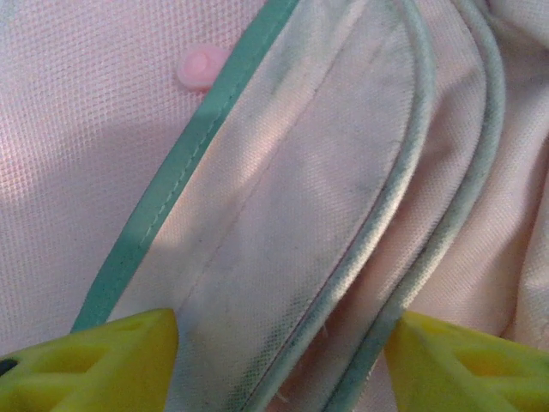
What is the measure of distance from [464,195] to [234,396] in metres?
0.08

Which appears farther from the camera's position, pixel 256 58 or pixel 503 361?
pixel 256 58

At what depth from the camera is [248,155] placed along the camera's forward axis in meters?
0.09

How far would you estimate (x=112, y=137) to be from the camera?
0.341ft

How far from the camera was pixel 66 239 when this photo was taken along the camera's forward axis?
113mm

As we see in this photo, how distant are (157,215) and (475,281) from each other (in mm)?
96

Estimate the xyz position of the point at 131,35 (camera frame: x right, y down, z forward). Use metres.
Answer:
(-0.042, -0.050, 0.098)

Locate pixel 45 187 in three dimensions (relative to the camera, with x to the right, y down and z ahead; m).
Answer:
(-0.075, -0.006, 0.108)

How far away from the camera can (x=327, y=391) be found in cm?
9.0

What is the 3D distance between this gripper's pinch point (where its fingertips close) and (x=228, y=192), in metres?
0.04

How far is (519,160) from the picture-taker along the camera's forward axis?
91mm

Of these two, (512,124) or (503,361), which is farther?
(512,124)

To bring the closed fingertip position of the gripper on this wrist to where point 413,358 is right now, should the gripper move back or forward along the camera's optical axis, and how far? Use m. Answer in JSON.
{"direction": "back", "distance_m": 0.019}

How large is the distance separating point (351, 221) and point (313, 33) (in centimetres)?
5.0

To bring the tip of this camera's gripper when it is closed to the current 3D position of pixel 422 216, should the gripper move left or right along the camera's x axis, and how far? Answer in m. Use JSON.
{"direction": "right", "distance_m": 0.036}

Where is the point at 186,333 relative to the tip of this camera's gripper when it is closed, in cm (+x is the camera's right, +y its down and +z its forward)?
(-2.6, 0.2, 0.1)

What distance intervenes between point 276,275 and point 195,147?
0.04 m

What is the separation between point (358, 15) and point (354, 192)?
4.6cm

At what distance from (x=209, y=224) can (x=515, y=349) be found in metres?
0.08

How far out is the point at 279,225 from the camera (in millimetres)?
89

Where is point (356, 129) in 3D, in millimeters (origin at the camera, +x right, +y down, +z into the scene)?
(21, -19, 85)

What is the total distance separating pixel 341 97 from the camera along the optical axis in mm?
87

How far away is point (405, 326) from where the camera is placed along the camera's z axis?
0.08 meters

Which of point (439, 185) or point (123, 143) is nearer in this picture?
point (439, 185)

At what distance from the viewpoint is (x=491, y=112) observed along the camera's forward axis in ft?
0.28
